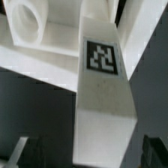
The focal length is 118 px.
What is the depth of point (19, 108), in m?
0.23
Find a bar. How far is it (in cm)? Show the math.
Location: (101, 82)
Opposite edges: (77, 91), (131, 94)
Apparent span = √((131 - 77)² + (94 - 91)²) = 54 px
Real span ≈ 3.0 cm
Depth = focal length × real span / apparent span = 118 × 3.0 / 54 = 6.6 cm
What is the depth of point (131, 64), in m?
0.14
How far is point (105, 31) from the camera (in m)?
0.10
